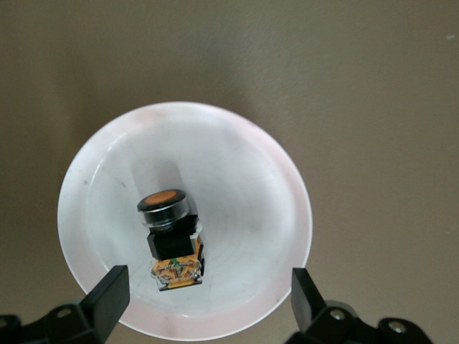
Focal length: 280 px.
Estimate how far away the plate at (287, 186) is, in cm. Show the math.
True size ≈ 18.5 cm
Edge pixels: (89, 139), (282, 302)
Size in pixels = sqrt((282 - 89)^2 + (302 - 139)^2) = 253 px
Distance from the camera = focal length * true size / size in pixels = 280 * 18.5 / 253 = 20.5 cm
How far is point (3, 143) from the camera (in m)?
0.21
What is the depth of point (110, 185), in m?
0.21
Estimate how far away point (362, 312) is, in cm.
24.0
